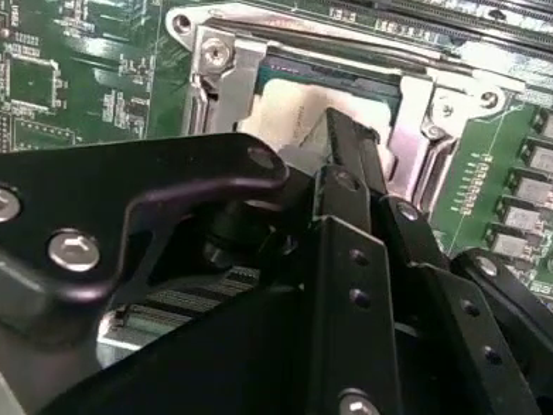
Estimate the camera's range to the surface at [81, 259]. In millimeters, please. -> 71
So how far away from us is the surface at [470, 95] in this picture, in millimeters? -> 163
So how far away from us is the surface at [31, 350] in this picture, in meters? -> 0.069
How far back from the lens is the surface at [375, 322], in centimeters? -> 8.0
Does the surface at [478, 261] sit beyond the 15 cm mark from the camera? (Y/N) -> N
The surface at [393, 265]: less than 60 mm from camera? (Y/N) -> N
